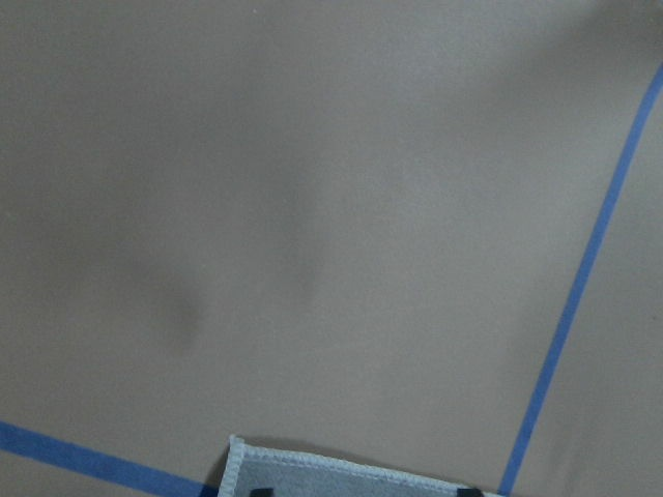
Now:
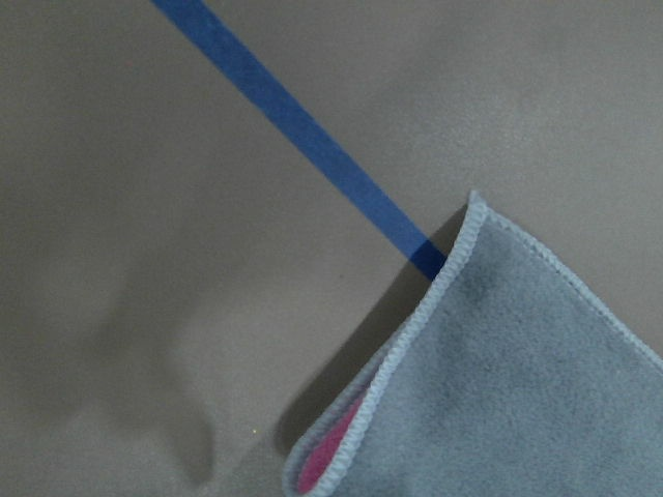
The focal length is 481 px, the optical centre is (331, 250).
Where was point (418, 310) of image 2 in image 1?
out of view
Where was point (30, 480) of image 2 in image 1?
out of view
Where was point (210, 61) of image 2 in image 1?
out of view
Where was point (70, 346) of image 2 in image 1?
out of view
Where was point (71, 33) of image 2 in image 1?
out of view
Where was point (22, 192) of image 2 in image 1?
out of view
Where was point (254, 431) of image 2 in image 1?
out of view
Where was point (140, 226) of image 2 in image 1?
out of view
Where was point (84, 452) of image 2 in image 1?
out of view
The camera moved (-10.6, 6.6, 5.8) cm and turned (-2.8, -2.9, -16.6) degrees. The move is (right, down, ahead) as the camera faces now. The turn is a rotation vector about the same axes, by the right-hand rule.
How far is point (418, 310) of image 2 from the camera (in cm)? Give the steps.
Same point in image 1: out of view, so can't triangulate
Depth ~ 17.5 cm
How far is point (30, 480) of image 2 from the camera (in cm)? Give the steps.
Same point in image 1: out of view, so can't triangulate
Depth ~ 14.5 cm
